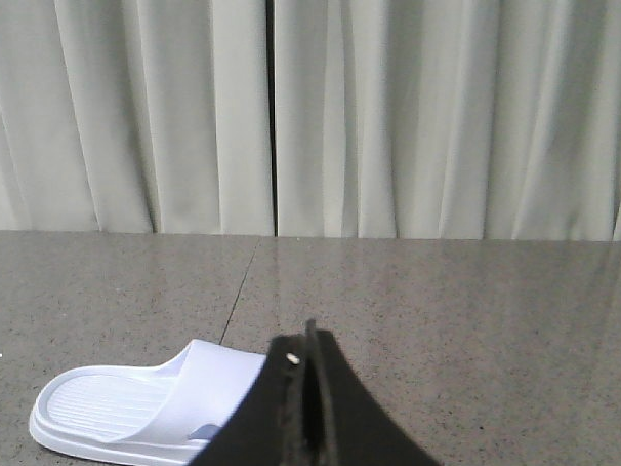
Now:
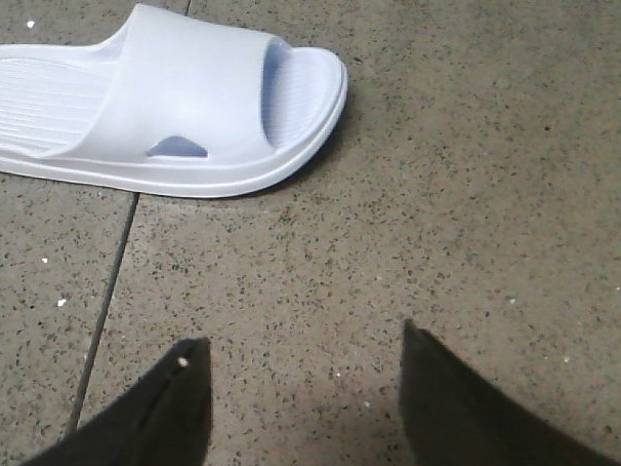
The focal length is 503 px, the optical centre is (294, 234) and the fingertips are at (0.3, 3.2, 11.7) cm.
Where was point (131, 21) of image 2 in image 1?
[189, 350]
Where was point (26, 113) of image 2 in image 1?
[100, 412]
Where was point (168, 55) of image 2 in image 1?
[211, 371]
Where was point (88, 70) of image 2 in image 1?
[149, 383]
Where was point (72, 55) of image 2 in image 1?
[139, 373]
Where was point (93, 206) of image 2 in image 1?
out of view
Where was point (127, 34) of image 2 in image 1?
[186, 358]
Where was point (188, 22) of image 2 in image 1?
[226, 350]
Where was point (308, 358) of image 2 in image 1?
out of view
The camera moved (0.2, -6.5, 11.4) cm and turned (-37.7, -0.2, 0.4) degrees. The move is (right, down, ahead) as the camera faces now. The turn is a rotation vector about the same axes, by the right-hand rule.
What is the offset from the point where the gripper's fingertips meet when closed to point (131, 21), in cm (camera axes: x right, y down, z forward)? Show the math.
In image 1: (189, 350)
Lens distortion: small
Corrected for the turn = (189, 350) rotated by (37.7, 0.2, -0.4) degrees = (183, 3)
Shift in x = 183 − 131 = 52 px
Pixels from centre = 183 − 294 = -111 px
Depth = (focal length × move right − pixels from centre × move ahead) / shift = (503 × 0.2 − (-111) × 11.4) / 52 = (100.6 − (-1265.4)) / 52 = 1366 / 52 = 26.3 cm
Right of the camera ≈ -8.4 cm
Down from the camera ≈ -11.0 cm
Offset = (right, down, depth) − fingertips = (-8.4, -11.0, 26.3) − (0.3, 3.2, 11.7) = (-8.7, -14.2, 14.6) cm
Between the fingers? no
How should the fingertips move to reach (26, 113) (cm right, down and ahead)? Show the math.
In image 1: (100, 412)
Lens distortion: small
Corrected for the turn = (100, 412) rotated by (37.7, 0.2, -0.4) degrees = (104, 70)
Shift in x = 104 − 26 = 78 px
Pixels from centre = 104 − 294 = -190 px
Depth = (focal length × move right − pixels from centre × move ahead) / shift = (503 × 0.2 − (-190) × 11.4) / 78 = (100.6 − (-2166)) / 78 = 2266.6 / 78 = 29.1 cm
Right of the camera ≈ -15.3 cm
Down from the camera ≈ -6.9 cm
Offset = (right, down, depth) − fingertips = (-15.3, -6.9, 29.1) − (0.3, 3.2, 11.7) = (-15.6, -10.1, 17.4) cm
Between the fingers? no
